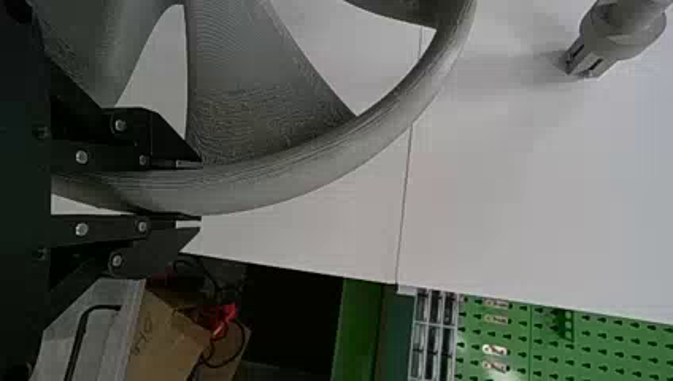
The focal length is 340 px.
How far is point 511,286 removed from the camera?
0.365 meters

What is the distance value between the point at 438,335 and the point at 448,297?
0.114 meters

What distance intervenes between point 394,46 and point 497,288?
319mm

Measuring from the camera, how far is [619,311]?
13.75 inches

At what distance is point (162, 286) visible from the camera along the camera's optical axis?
31.29 inches

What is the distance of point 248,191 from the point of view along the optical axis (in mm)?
126

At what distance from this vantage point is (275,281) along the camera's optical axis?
128.1cm

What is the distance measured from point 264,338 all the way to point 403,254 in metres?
1.030

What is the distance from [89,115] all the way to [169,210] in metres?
0.039

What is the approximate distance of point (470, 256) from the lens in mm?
376

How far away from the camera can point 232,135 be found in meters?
0.149

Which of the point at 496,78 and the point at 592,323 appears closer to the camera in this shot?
the point at 496,78

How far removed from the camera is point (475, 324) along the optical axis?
1138 millimetres

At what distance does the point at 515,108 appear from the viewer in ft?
1.347

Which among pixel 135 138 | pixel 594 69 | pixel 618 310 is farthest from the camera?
pixel 594 69

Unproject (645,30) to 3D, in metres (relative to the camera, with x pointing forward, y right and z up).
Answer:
(0.324, 0.293, 0.156)

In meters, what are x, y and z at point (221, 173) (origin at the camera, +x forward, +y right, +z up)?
(0.120, -0.041, 0.007)

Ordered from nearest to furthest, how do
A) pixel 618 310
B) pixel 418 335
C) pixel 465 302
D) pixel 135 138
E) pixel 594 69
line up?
pixel 135 138, pixel 618 310, pixel 594 69, pixel 418 335, pixel 465 302

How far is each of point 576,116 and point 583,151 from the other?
44 millimetres

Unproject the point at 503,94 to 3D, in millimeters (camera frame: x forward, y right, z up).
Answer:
(416, 202, 121)

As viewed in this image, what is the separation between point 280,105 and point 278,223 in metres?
0.267

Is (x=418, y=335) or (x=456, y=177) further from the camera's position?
(x=418, y=335)
